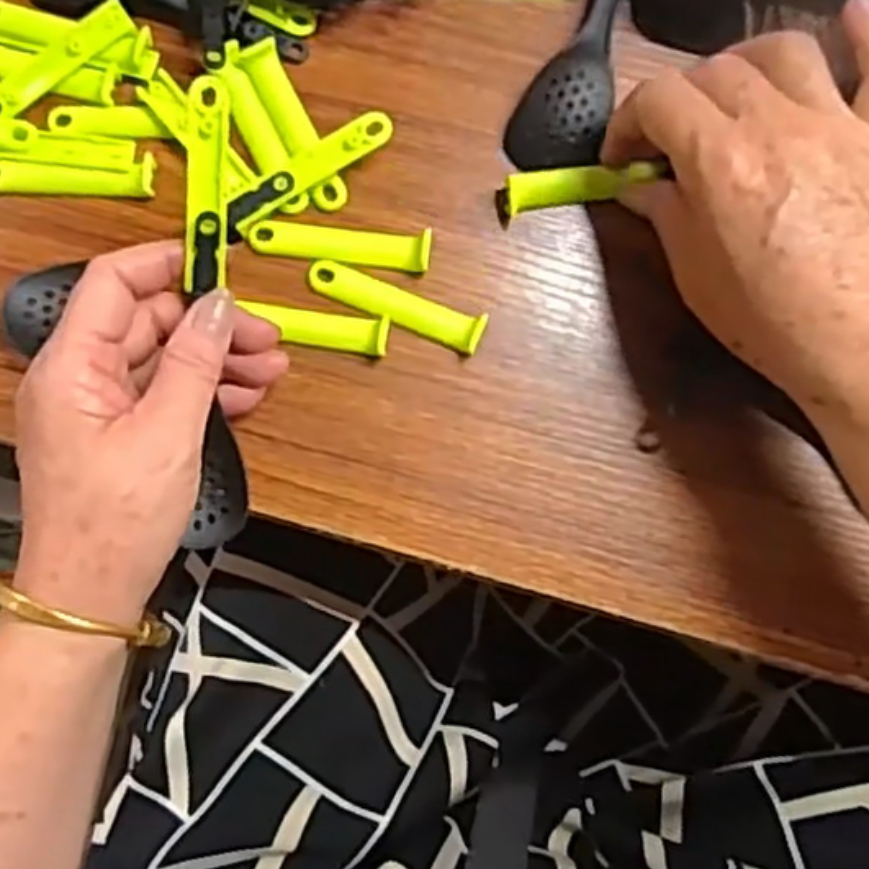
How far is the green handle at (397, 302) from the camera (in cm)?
42.1
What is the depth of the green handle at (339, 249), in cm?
42.6
